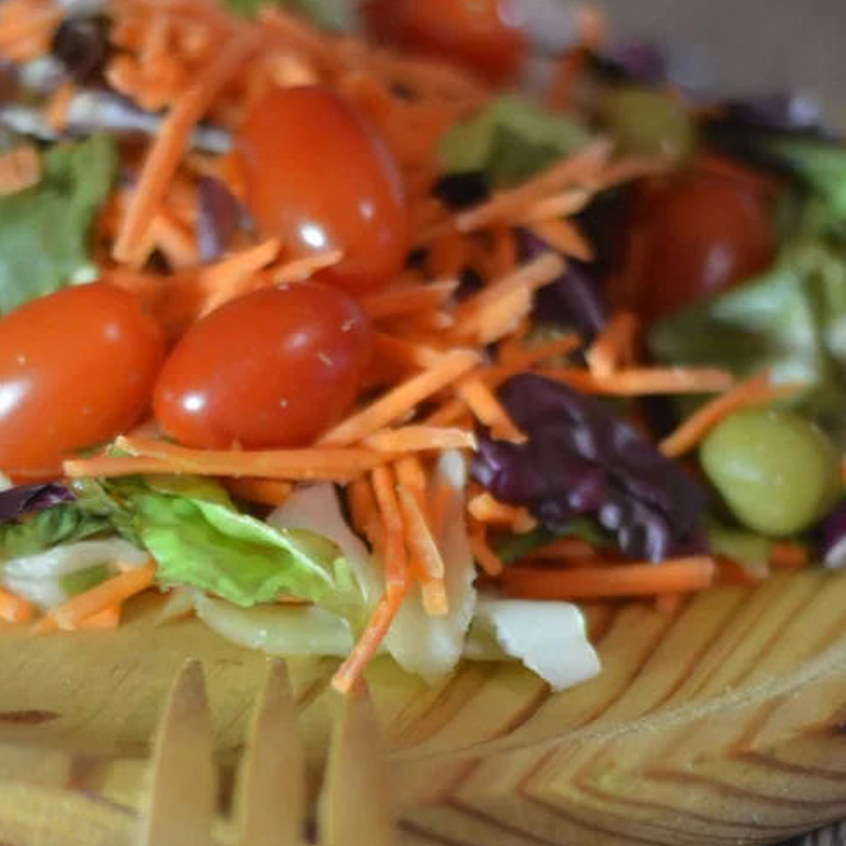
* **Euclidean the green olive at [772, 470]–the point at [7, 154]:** 0.11 m
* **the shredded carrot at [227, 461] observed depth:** 0.21 m
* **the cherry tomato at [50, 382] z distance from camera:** 0.22 m
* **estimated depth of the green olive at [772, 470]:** 0.24 m
